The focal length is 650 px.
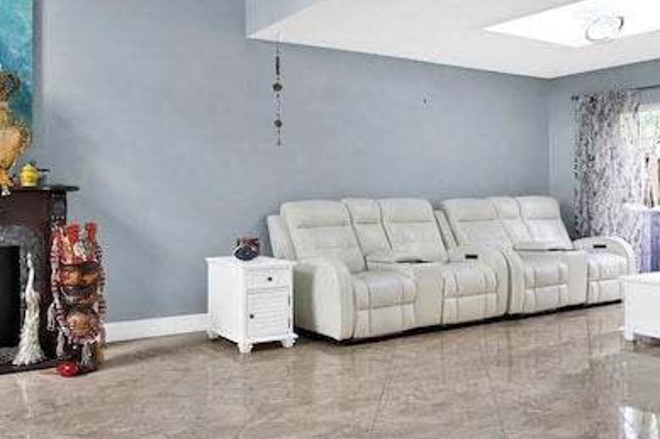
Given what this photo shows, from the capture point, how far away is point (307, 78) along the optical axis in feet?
18.0

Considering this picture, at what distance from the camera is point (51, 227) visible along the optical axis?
12.8 ft

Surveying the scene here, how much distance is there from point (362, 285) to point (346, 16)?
1.90 metres

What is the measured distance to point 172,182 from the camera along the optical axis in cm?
472

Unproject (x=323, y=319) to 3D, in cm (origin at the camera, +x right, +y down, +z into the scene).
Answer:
(-6, 70, 459)

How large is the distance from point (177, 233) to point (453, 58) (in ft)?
10.3

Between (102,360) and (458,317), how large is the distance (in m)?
2.68

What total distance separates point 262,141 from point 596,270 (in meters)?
3.21

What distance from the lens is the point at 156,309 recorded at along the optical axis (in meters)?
4.66

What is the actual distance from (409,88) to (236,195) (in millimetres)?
2162

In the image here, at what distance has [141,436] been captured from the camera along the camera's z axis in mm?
2729

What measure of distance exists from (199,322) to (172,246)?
0.62 m

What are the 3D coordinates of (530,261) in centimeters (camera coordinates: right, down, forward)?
(166, 35, 570)

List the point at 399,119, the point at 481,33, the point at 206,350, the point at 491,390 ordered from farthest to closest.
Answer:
the point at 399,119, the point at 481,33, the point at 206,350, the point at 491,390

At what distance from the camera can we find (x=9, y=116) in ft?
12.6

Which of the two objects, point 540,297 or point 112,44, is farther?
point 540,297

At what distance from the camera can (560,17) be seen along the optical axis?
5.66m

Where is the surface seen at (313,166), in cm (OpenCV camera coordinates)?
(-15, -45, 556)

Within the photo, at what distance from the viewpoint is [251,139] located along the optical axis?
516 centimetres

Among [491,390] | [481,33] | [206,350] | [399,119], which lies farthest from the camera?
[399,119]

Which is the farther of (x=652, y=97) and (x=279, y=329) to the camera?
(x=652, y=97)

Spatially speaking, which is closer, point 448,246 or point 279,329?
point 279,329

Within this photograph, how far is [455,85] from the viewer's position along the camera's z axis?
665cm
